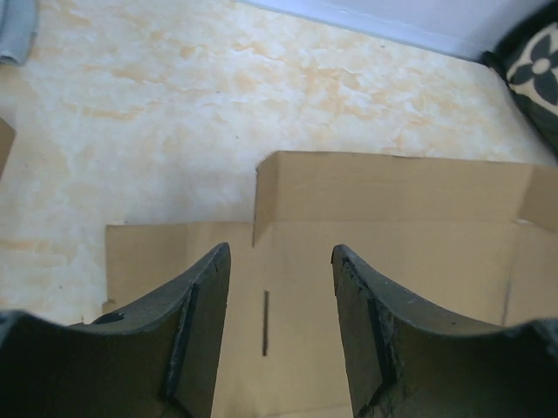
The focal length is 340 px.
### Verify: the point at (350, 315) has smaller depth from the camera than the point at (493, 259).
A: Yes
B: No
A: Yes

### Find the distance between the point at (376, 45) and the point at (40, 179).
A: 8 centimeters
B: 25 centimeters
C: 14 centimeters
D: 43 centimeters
D: 43 centimeters

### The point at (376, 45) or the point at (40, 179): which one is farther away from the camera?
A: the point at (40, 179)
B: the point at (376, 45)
B: the point at (376, 45)

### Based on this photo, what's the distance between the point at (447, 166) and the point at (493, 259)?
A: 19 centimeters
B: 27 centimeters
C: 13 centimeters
C: 13 centimeters

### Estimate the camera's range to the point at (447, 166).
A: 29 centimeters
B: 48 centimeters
A: 29 centimeters

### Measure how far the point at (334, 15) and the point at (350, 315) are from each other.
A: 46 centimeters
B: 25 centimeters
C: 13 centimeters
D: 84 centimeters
A: 46 centimeters

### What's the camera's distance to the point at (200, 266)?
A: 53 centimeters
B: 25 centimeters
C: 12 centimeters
C: 12 centimeters

